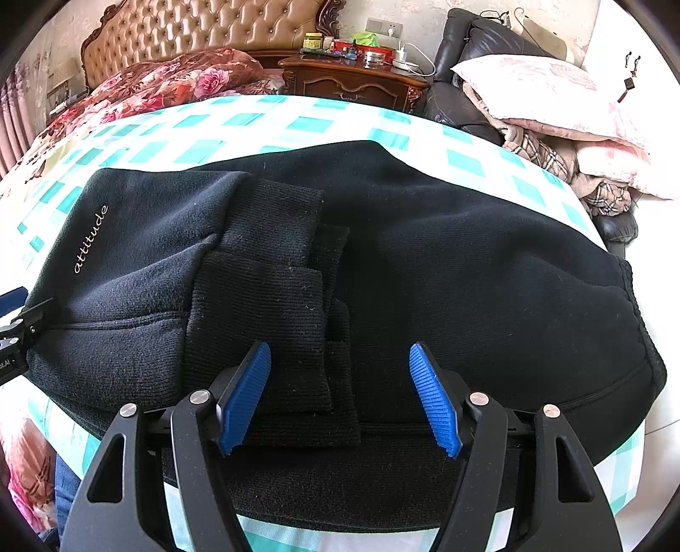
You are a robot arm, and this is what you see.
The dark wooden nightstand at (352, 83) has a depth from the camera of 0.774 m.
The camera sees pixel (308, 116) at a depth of 0.338 m.
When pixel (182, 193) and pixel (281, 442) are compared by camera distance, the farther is pixel (182, 193).
